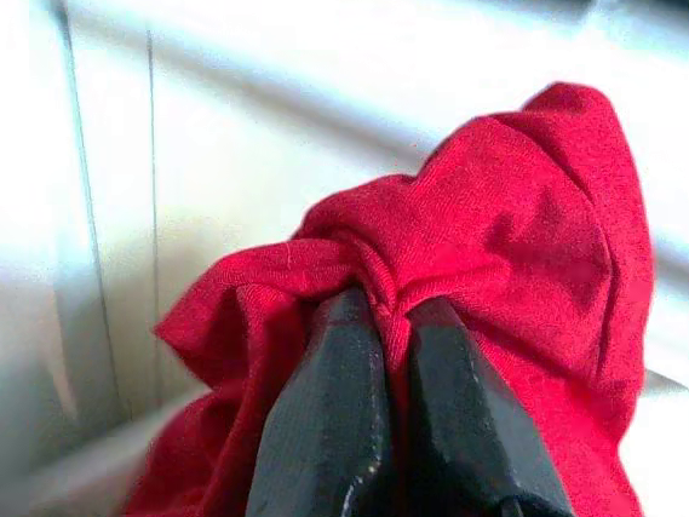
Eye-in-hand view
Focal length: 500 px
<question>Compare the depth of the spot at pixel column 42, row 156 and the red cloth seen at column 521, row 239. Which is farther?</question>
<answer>spot at pixel column 42, row 156</answer>
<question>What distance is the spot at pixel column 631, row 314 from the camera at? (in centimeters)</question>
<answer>11.0</answer>
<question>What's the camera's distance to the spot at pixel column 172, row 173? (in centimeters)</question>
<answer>31.3</answer>
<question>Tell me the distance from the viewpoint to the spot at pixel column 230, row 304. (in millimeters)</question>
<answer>99</answer>
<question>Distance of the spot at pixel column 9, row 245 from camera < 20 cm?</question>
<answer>No.</answer>
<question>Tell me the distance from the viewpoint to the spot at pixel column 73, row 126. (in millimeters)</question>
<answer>287</answer>
